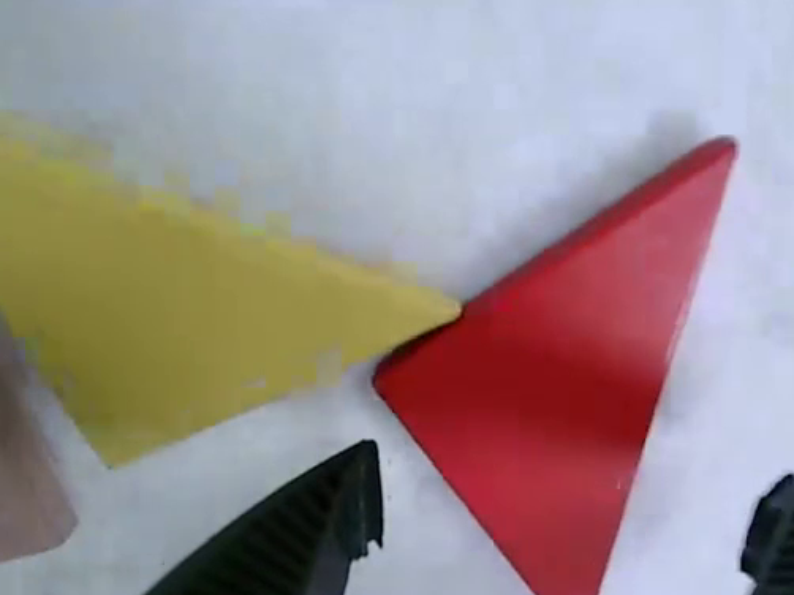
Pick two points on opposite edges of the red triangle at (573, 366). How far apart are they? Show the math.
True span ≈ 3.8 cm
Opposite edges: (443, 326), (660, 394)
Span in pixels = √((660 - 443)² + (394 - 326)²) = 227 px
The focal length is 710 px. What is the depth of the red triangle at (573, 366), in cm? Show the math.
Depth = focal length × true span / span in pixels = 710 × 3.8 / 227 = 11.9 cm
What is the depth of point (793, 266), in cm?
11.9
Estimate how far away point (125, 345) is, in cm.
11.8
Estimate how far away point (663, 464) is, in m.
0.133
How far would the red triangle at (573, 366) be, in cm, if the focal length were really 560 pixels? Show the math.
Depth = focal length × true span / span in pixels = 560 × 3.8 / 227 = 9.4 cm
